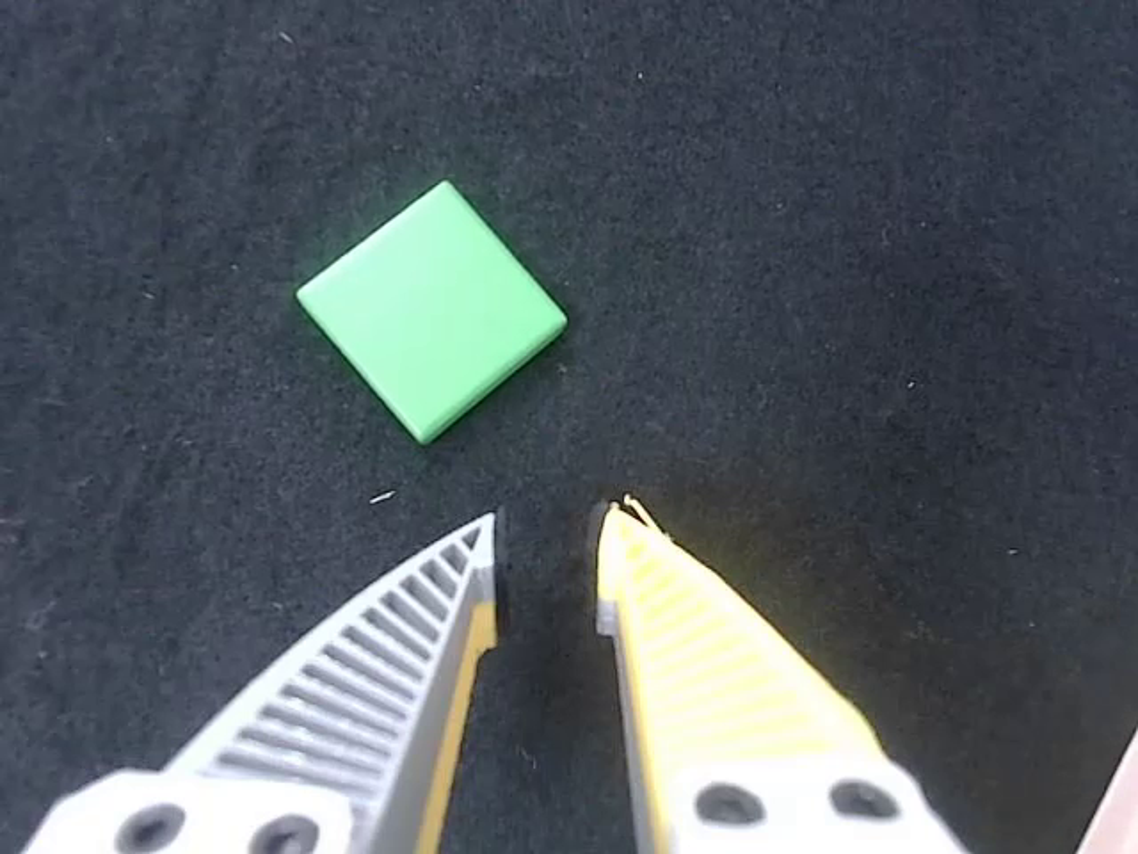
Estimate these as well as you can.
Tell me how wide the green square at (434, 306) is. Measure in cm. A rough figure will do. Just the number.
3

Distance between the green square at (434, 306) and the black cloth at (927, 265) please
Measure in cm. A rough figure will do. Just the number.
10

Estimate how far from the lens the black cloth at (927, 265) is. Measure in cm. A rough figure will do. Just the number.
16

